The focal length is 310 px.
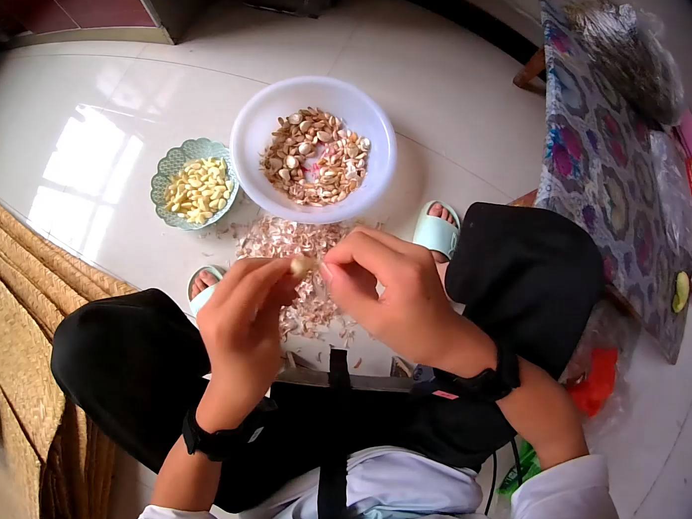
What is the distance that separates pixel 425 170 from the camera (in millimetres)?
700

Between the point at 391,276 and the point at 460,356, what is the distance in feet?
0.260

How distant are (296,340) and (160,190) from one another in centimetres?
45.9

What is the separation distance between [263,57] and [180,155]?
1.119 feet

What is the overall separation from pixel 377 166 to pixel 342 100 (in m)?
0.172

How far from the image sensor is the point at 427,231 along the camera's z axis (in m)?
0.646

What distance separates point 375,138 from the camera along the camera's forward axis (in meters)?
0.638

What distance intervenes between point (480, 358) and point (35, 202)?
2864 millimetres

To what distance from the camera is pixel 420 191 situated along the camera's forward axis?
0.696 m

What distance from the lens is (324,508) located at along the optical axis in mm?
246

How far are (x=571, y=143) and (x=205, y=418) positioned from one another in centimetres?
56.3

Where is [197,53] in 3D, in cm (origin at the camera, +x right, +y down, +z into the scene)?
(-38.8, -58.2, 63.0)

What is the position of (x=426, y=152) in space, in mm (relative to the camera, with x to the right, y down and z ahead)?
(203, -263, 702)

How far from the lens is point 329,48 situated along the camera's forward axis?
2.262ft

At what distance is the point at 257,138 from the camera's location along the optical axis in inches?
25.09

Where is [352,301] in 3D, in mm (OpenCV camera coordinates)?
(4, 26, 188)

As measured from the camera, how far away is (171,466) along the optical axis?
192 millimetres

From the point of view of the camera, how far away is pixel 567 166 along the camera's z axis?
336mm
